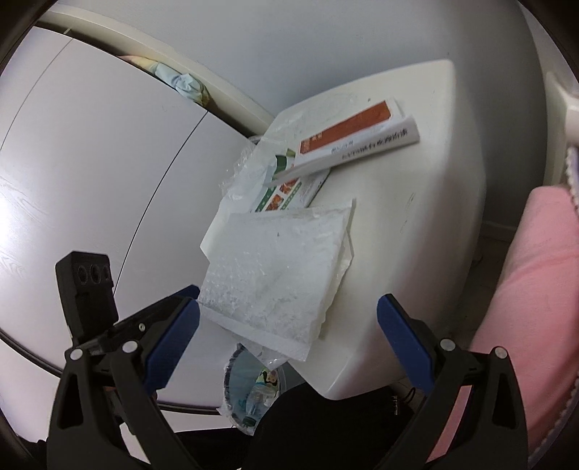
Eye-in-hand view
The camera's distance to the surface at (339, 71) comes out to 29 cm.
Straight-line distance, the bin near (250, 383) to the surface at (339, 71): 74 cm.
Between the bin near (250, 383) and the surface at (139, 385), the more distant from the lens is the bin near (250, 383).
From the lens, the surface at (383, 259) is about 13 cm away.
The distance from the surface at (146, 207) to the surface at (111, 201) is 9 cm.
The depth gap between the surface at (419, 329) and the farther surface at (146, 207) is 37 cm.
